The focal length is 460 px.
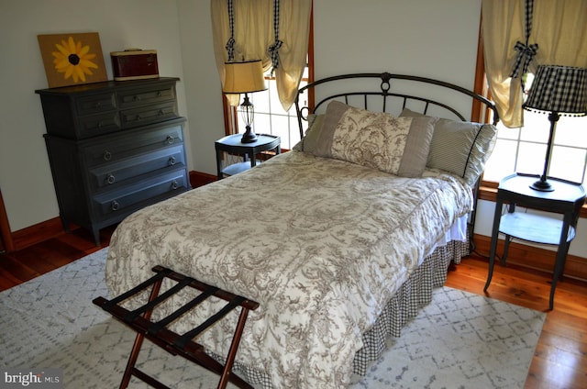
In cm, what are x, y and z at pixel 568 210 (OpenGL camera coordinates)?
(149, -9, -251)

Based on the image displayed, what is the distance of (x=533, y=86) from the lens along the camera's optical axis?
2529mm

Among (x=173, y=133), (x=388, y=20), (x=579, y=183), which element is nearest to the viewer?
(x=579, y=183)

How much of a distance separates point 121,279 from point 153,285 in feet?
1.00

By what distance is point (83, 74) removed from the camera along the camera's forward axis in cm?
370

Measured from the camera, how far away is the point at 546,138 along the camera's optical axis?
302cm

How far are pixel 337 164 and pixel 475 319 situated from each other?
126 centimetres

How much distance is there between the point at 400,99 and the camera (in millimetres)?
3387

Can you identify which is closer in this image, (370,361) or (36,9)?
(370,361)

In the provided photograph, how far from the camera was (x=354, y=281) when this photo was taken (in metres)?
1.88

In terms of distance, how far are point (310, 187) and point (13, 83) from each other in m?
2.35

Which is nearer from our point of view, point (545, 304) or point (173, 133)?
point (545, 304)

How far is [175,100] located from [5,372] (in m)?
2.48

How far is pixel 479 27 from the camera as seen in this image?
2955mm

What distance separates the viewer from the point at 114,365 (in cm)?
232

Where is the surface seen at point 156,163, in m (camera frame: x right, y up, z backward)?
(-1.16, 0.26, -3.92)

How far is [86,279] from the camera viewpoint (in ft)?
10.2

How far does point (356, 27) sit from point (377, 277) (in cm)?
212

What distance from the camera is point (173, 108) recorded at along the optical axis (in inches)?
160

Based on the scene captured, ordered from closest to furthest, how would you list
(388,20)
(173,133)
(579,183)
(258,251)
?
(258,251) < (579,183) < (388,20) < (173,133)

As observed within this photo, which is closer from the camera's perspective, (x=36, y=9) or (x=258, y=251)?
(x=258, y=251)

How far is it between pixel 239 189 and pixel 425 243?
109 centimetres

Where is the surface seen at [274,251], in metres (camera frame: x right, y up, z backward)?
(-0.08, -0.24, -1.96)
